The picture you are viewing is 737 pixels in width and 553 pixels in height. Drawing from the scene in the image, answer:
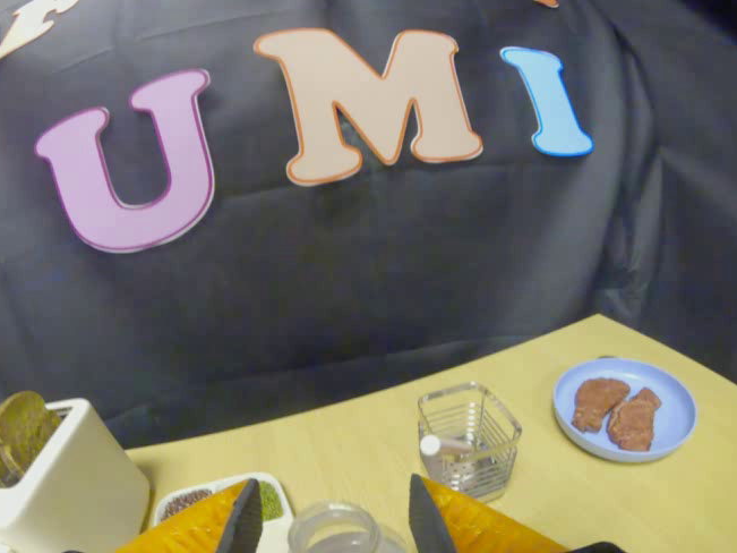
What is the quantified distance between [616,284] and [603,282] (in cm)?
5.8

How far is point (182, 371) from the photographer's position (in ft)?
1.738

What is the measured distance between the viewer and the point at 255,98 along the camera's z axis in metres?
0.487

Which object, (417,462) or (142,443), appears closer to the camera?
(417,462)

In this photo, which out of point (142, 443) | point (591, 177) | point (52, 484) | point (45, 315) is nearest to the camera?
point (52, 484)

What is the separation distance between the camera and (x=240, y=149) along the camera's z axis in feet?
1.635

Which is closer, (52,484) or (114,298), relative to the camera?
(52,484)

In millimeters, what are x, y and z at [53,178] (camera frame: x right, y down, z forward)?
(-475, -210, 405)

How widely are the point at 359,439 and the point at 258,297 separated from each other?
0.287m

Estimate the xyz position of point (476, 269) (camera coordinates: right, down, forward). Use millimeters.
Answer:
(193, -20, 653)

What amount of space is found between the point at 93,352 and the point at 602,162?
3.701 ft

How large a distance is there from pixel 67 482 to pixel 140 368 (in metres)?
0.330

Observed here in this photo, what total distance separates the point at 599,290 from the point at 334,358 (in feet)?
2.112

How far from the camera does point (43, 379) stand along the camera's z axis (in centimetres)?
43.7

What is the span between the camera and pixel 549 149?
66.6 cm

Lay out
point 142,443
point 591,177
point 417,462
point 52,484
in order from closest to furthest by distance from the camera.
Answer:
point 52,484 → point 417,462 → point 142,443 → point 591,177

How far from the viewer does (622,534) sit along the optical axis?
198 millimetres

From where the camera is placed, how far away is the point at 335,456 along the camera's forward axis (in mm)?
367

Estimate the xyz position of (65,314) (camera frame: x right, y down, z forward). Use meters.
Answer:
(-0.482, 0.043, 0.448)

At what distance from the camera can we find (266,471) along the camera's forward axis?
0.344 m

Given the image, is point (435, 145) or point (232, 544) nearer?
point (232, 544)

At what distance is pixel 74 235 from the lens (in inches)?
17.20

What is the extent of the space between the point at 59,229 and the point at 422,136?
0.601 m
